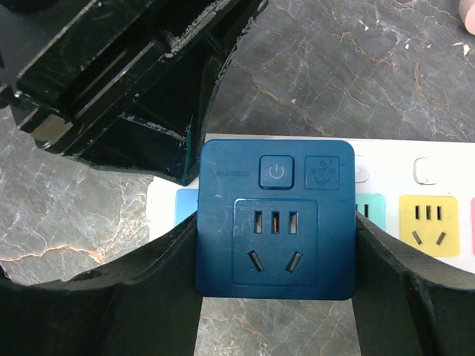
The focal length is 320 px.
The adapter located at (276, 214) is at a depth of 0.119 m.
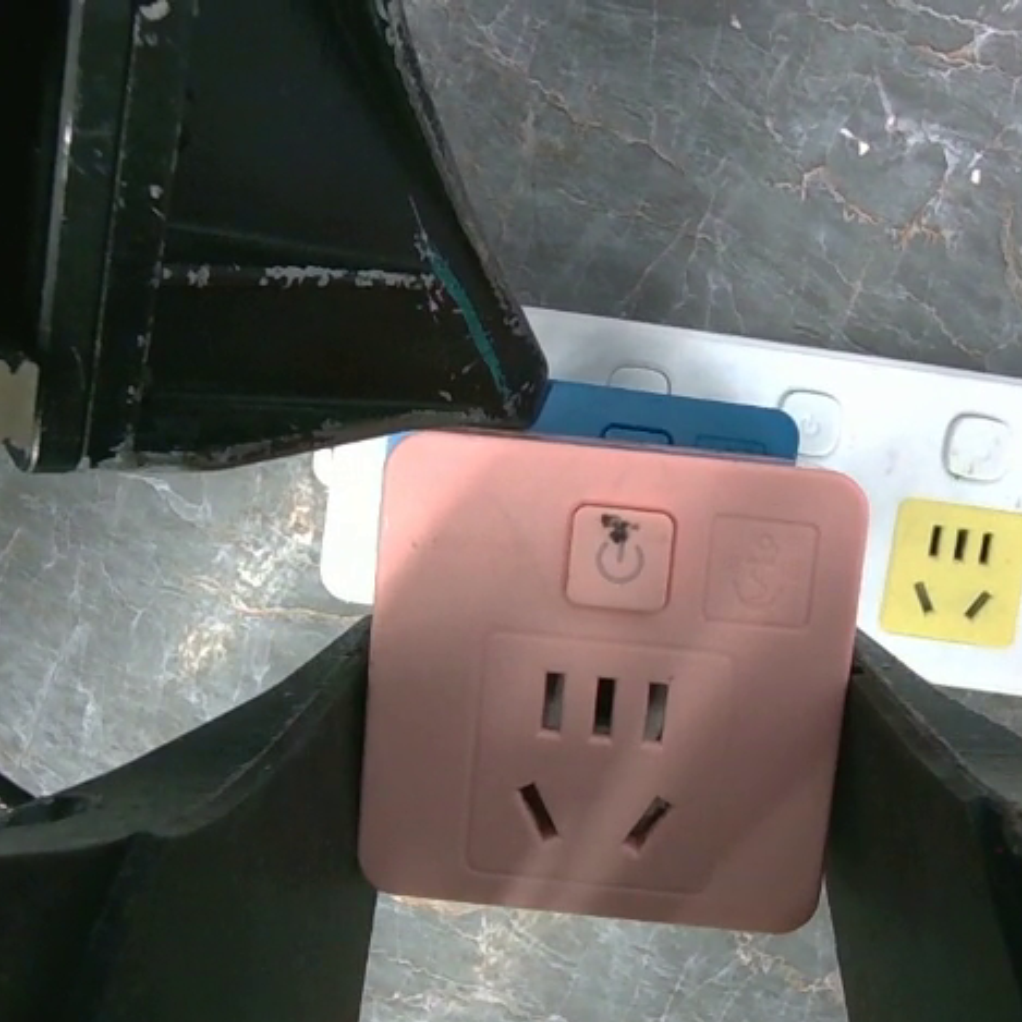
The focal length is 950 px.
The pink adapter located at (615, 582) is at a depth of 0.115 m.
